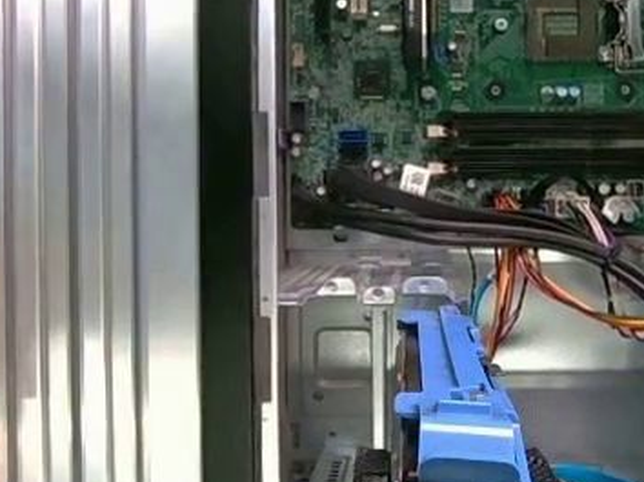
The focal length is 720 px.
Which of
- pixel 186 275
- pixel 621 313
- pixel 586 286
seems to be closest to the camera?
pixel 621 313

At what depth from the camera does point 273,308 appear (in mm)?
273

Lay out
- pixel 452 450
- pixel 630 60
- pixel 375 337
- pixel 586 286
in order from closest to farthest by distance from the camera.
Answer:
pixel 452 450 < pixel 375 337 < pixel 630 60 < pixel 586 286

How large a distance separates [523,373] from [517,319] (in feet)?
0.109

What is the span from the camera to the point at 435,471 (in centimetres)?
12.4

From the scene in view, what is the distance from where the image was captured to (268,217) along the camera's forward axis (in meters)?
0.272

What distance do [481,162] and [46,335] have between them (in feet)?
0.932

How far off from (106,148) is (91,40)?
66 mm

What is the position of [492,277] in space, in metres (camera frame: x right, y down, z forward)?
(0.087, 0.019, 0.363)

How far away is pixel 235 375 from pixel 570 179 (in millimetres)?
223

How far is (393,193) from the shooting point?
0.345 m

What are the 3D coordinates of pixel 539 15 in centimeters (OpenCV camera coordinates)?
(12.4, -12.9, 39.4)

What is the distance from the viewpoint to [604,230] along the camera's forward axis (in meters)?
0.358

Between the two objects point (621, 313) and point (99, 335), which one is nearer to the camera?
point (621, 313)

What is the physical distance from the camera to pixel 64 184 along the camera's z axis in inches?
18.03

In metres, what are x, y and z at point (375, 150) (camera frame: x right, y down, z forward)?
(0.031, -0.052, 0.412)

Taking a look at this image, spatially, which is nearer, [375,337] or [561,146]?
[375,337]

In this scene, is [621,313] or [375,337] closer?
[375,337]

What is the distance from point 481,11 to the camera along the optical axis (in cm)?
39.9

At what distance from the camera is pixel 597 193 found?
38.4cm

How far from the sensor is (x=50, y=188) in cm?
45.9

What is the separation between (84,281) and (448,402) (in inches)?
14.29
